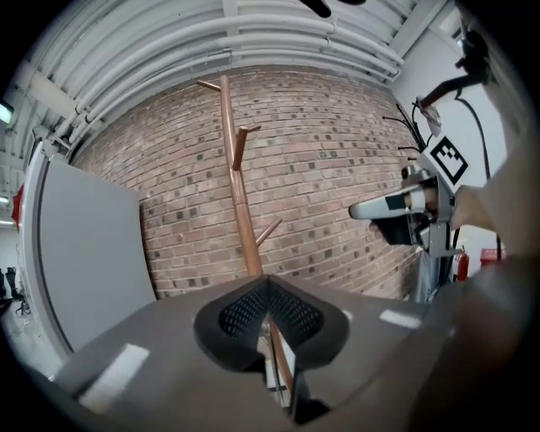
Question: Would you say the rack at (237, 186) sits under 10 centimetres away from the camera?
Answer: No

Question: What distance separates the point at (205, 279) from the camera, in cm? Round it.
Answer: 55 centimetres

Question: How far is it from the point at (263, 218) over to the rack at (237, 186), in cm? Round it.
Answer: 34 centimetres

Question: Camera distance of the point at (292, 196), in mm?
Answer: 610 millimetres

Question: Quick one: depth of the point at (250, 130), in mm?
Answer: 308 millimetres

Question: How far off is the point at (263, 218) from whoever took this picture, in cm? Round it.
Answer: 59 centimetres

